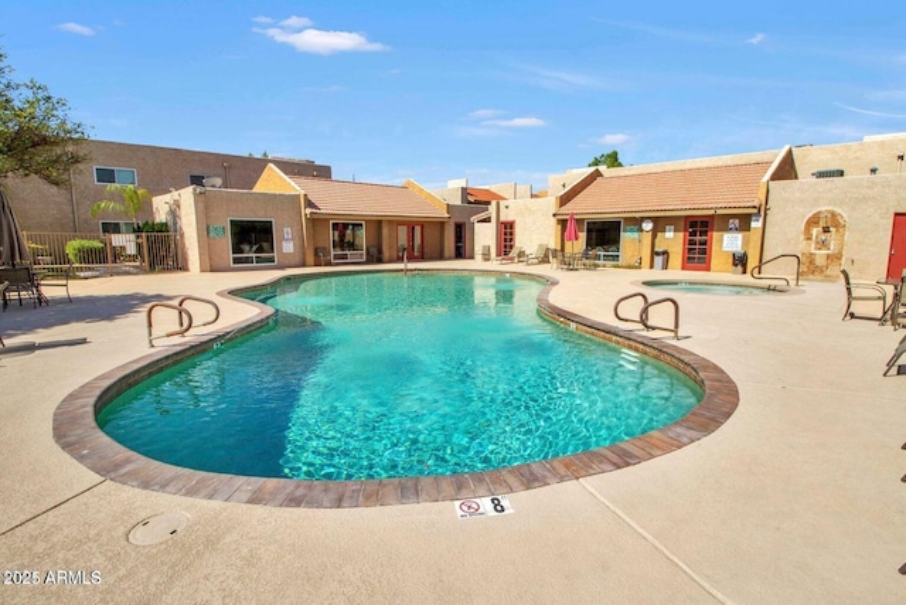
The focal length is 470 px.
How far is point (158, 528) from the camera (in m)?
2.867
